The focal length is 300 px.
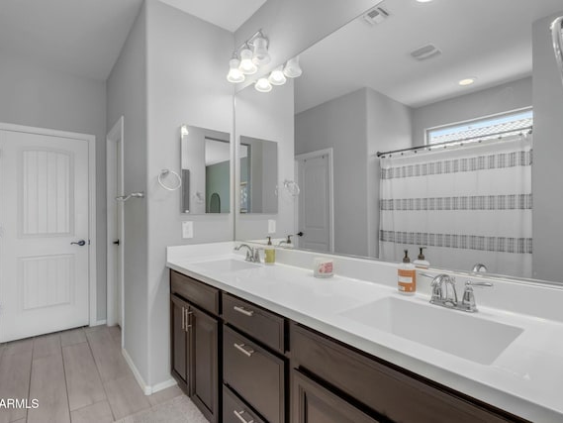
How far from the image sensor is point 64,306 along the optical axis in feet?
10.3

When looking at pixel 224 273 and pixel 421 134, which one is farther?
pixel 224 273

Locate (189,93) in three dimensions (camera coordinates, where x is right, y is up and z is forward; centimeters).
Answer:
(-68, 86, 224)

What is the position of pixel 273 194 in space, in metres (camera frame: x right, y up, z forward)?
(-0.06, 0.12, 2.17)

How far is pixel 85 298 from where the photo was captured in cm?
322

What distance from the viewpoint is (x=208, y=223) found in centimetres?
233

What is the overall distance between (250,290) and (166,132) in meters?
1.38

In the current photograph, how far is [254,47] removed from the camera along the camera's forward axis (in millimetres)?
2065

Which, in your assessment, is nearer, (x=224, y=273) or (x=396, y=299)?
(x=396, y=299)

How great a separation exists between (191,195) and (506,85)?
1886mm

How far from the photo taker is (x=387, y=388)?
0.79 m

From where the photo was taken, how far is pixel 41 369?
2385 millimetres

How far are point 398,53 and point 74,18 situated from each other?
2.42m

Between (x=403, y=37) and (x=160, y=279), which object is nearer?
(x=403, y=37)

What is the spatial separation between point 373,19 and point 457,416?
157 cm

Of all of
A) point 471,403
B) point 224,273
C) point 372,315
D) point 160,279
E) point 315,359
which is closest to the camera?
point 471,403

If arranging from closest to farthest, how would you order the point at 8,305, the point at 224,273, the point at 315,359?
the point at 315,359
the point at 224,273
the point at 8,305

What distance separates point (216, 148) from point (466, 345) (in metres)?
1.99

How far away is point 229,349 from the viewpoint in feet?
4.81

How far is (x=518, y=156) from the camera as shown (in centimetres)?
105

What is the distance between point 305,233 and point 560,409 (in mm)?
1412

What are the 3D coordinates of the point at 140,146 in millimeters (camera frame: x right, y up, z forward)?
(-1020, 471, 2202)

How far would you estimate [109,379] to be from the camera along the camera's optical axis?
223cm
